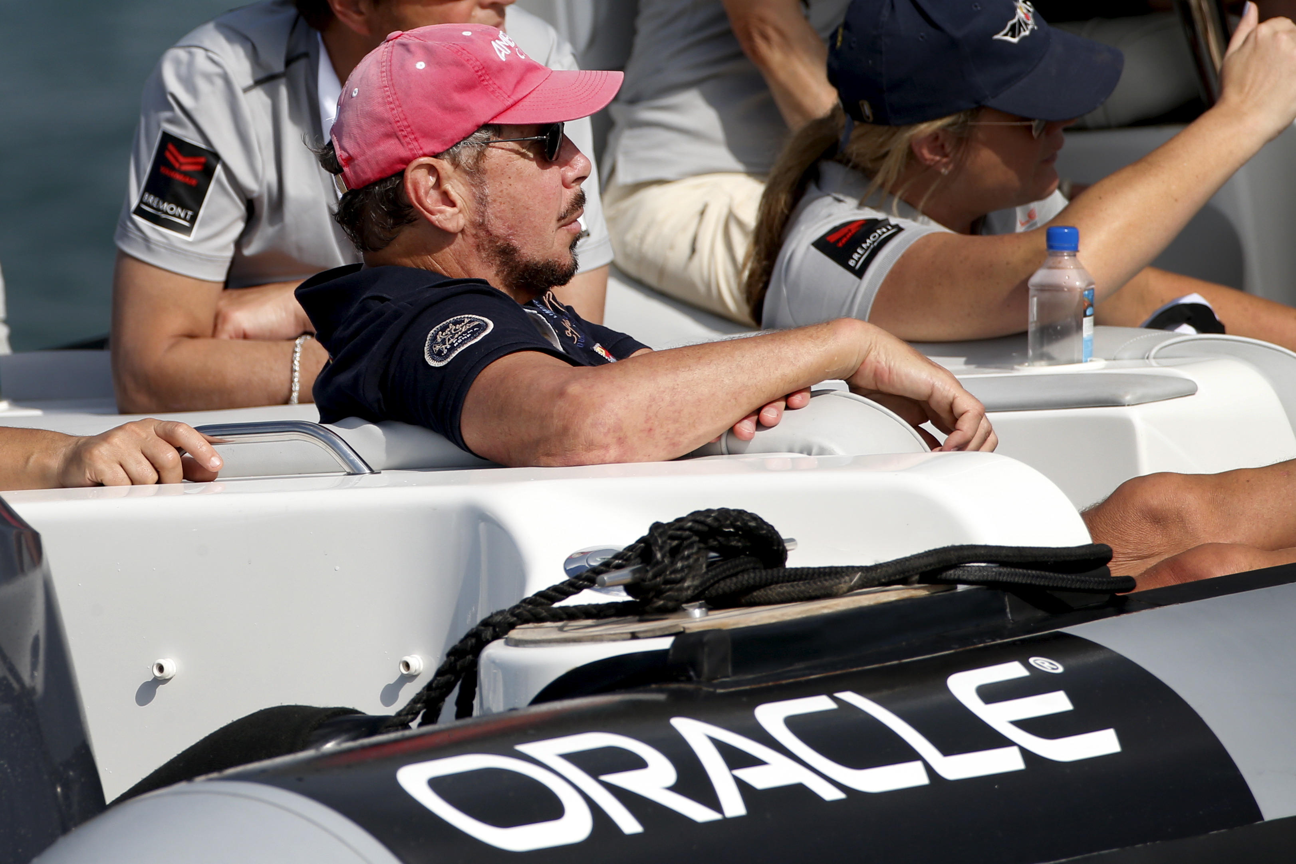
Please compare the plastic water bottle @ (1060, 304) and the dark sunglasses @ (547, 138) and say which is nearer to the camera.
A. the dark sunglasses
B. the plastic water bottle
A
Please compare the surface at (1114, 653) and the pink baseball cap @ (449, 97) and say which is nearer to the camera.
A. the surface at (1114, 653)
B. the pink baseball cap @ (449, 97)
A
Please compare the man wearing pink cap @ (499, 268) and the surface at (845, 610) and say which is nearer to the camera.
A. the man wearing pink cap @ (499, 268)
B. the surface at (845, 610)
B
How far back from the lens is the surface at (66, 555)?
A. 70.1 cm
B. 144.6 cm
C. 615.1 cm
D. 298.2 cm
B
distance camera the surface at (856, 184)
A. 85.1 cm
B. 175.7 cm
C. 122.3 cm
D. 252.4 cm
D
